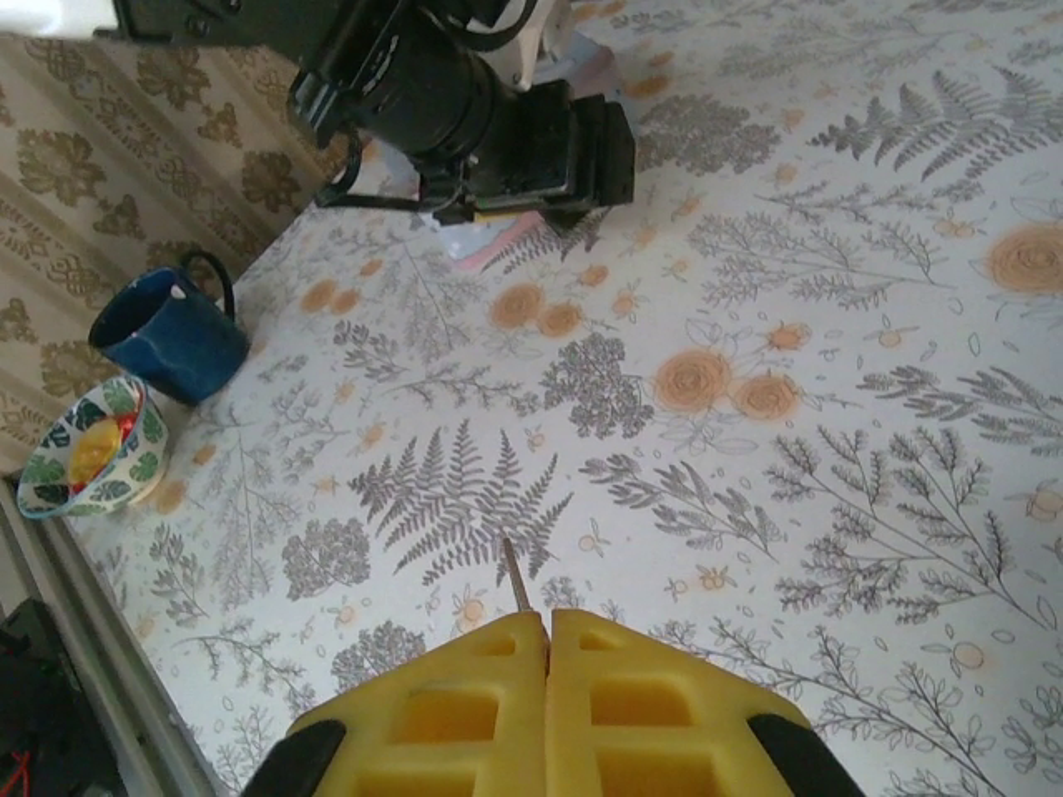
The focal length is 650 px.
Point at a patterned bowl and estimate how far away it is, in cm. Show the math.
Location: (92, 445)
Opposite edges: (19, 491), (162, 420)
Apparent size = √((162 - 19)² + (491 - 420)²) = 160 px
Real size ≈ 12.0 cm
Depth = focal length · real size / apparent size = 650 · 12.0 / 160 = 48.8 cm
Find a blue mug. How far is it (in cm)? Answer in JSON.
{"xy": [163, 332], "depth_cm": 49.4}
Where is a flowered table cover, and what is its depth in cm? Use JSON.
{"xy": [831, 415], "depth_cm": 30.6}
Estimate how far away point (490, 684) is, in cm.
7.1
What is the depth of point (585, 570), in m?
0.314
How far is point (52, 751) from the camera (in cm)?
38.1
